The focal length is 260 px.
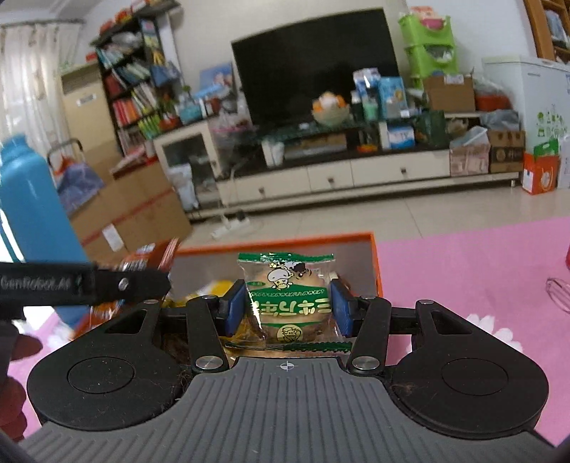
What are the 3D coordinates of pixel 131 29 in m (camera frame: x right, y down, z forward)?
(-1.351, -1.640, 1.486)

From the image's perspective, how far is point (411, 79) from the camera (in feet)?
4.966

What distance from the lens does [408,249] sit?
36.9cm

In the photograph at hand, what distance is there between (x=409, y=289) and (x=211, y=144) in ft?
5.096

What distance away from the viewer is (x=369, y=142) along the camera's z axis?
1435mm

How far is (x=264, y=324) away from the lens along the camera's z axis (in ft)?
0.380

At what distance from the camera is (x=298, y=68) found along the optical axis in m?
1.465

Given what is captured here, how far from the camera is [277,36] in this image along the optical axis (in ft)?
4.536

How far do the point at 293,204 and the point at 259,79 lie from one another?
2.804 ft

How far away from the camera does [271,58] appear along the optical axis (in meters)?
1.467

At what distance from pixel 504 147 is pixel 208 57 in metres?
2.216

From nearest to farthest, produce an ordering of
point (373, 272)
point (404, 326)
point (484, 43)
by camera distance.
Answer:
point (404, 326)
point (373, 272)
point (484, 43)

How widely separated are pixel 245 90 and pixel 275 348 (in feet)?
5.884

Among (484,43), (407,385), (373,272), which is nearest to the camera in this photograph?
(407,385)

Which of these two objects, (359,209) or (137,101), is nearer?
(359,209)

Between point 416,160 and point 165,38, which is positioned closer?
point 416,160

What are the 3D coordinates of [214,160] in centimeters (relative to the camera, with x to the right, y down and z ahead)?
(-49.2, -40.5, 163.4)

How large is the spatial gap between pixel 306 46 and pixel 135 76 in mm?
1391

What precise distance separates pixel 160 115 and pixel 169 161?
404mm

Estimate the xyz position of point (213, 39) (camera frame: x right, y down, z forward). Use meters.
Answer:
(-0.625, -1.497, 1.720)

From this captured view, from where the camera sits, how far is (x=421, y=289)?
0.292 metres

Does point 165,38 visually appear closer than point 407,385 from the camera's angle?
No

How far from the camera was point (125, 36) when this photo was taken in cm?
145.2
